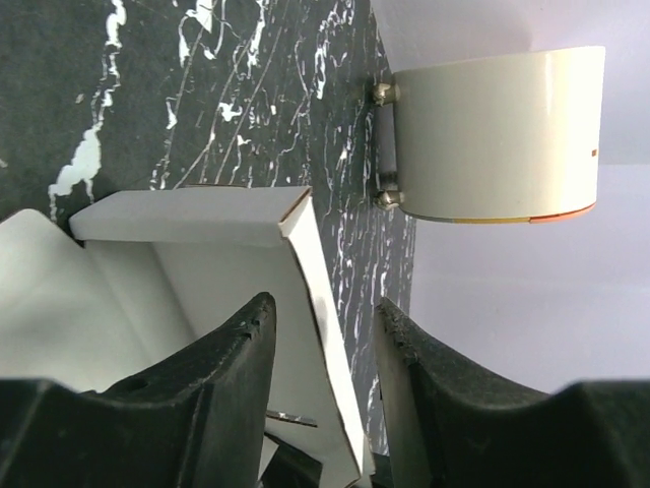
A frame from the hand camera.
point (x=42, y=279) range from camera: 13.8 centimeters
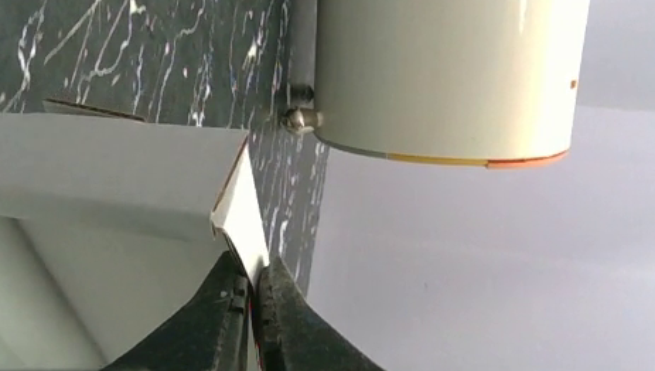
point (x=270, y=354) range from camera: 8.4 centimeters
